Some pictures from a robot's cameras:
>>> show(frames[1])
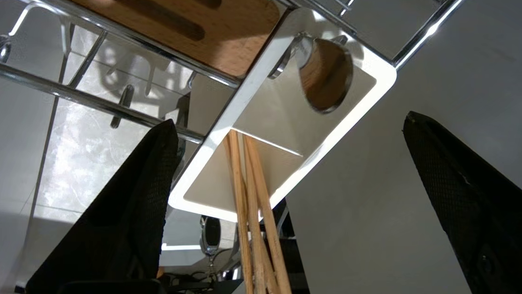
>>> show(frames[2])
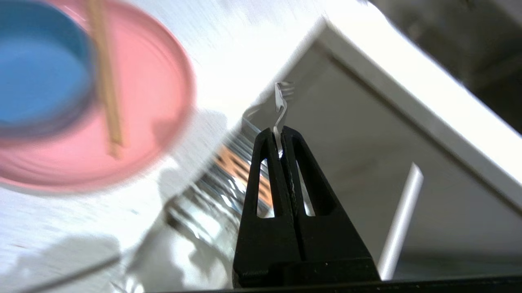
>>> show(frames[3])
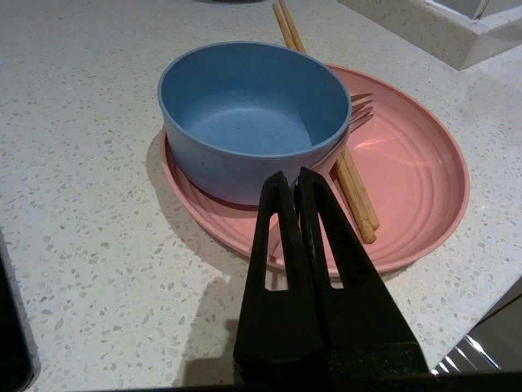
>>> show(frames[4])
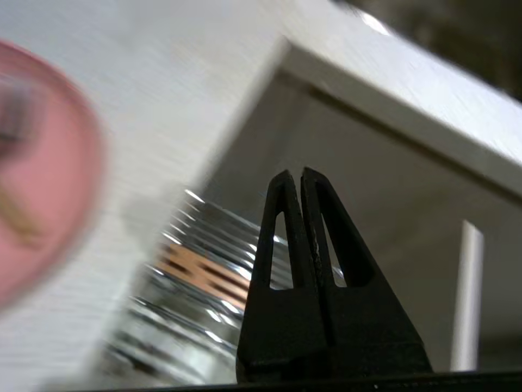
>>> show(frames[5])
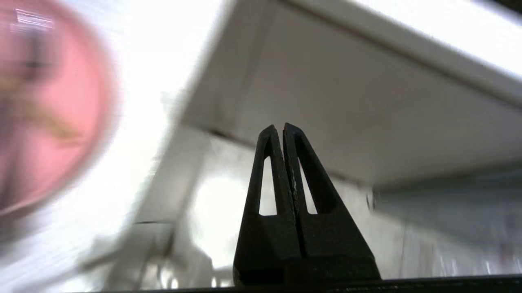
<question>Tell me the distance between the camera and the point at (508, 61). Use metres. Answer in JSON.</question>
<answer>{"value_m": 0.361}</answer>
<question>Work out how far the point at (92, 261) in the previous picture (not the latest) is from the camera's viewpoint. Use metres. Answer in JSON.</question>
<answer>{"value_m": 0.209}</answer>
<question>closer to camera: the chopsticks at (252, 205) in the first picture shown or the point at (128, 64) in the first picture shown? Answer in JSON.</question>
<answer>{"value": "chopsticks at (252, 205) in the first picture shown"}</answer>
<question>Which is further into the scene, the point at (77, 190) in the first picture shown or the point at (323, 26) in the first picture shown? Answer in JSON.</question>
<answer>{"value": "point at (77, 190) in the first picture shown"}</answer>
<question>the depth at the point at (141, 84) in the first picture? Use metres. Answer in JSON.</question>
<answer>{"value_m": 0.809}</answer>
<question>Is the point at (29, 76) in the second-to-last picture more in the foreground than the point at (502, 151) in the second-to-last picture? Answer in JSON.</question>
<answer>{"value": true}</answer>
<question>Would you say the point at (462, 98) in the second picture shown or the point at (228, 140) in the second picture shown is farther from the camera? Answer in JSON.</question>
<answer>{"value": "point at (462, 98) in the second picture shown"}</answer>
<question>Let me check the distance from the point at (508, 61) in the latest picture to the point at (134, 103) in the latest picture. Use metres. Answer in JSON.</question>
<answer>{"value_m": 0.475}</answer>
